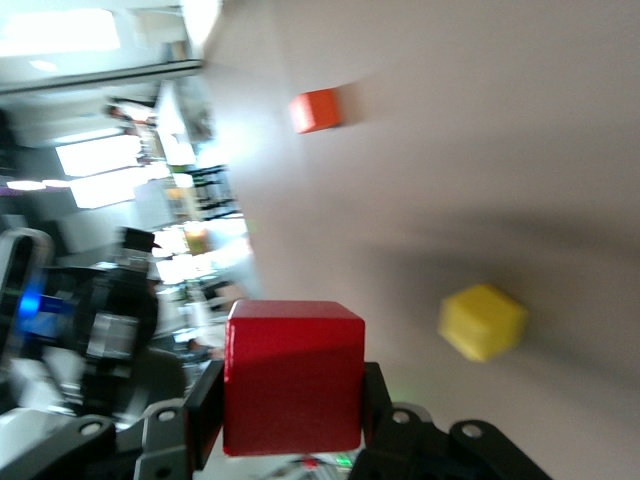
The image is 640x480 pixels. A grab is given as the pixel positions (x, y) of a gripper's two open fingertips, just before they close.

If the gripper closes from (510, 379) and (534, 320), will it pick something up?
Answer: No

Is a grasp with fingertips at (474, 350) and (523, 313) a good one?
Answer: Yes

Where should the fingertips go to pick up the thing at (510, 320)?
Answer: [[457, 282], [506, 363]]

